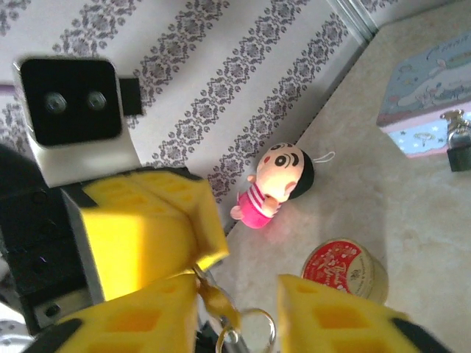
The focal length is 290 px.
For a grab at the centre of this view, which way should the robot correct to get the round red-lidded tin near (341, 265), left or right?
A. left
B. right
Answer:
B.
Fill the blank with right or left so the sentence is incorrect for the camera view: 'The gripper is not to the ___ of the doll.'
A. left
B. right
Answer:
A.
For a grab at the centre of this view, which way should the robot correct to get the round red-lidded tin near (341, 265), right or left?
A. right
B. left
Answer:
A.
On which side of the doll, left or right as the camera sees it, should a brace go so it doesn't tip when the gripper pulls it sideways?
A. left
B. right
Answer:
A.
